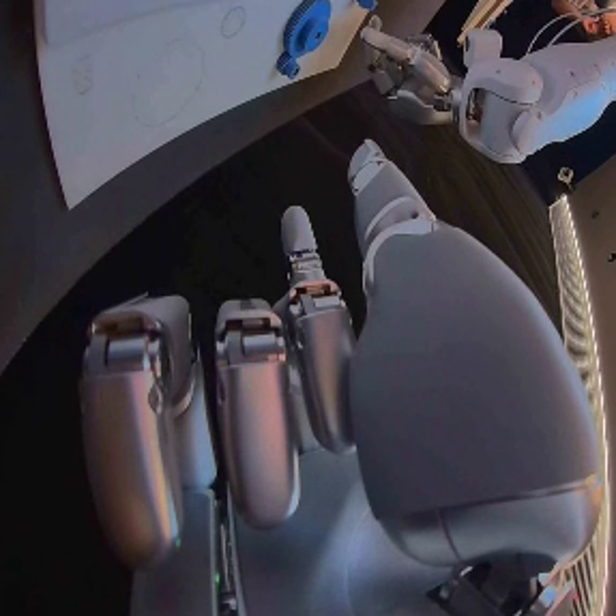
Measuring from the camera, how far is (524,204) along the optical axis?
5.771 ft

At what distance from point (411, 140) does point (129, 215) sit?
1.354m

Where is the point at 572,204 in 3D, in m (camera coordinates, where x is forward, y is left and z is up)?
(1.839, -2.406, 0.734)

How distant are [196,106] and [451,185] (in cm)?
141.4

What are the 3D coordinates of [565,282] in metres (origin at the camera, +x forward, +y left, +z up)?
(1.514, -1.823, 0.109)

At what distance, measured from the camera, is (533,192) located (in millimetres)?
1988

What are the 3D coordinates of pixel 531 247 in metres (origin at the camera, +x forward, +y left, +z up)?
(1.556, -1.511, 0.309)

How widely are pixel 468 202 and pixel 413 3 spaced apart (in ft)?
3.785

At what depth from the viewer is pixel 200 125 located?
26.8 cm

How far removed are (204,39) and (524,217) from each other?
226.0cm

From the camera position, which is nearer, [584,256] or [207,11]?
[207,11]

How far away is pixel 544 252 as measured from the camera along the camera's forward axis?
1.659 metres

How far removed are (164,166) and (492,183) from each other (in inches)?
77.37

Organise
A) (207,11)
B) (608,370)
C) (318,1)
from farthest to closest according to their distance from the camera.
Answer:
(608,370), (318,1), (207,11)

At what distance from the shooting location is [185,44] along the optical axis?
0.163 metres

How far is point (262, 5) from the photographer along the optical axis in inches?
7.33

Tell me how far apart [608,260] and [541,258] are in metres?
0.500

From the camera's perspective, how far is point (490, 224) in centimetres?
136.7

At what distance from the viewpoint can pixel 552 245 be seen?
181.3 cm

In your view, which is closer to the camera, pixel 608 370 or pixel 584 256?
pixel 608 370

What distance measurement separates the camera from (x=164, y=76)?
0.171 meters

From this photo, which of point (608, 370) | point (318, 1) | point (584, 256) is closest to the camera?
point (318, 1)
